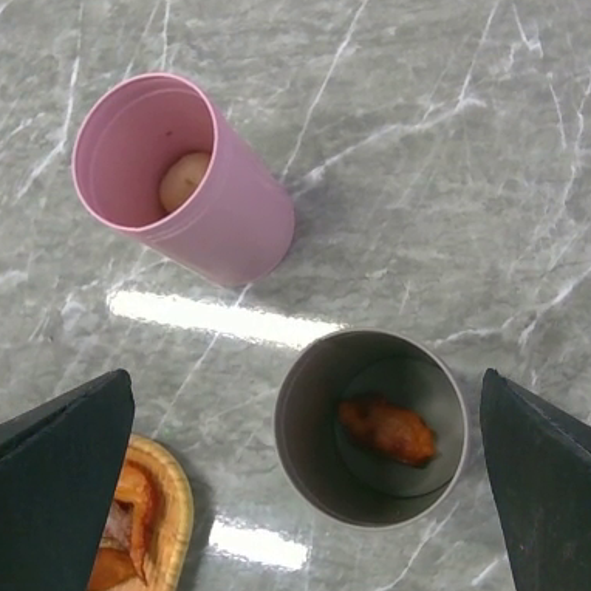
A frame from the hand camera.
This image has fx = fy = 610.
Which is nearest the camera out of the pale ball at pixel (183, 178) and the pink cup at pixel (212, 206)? I'd say the pink cup.
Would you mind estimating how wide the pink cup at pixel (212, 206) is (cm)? Approximately 9.6cm.
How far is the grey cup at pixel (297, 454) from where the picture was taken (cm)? Its depth is about 35.2cm.
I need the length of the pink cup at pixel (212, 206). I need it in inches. Around 7.0in, longest side.
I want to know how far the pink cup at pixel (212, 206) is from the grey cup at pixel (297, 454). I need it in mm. Around 162mm, point to point.
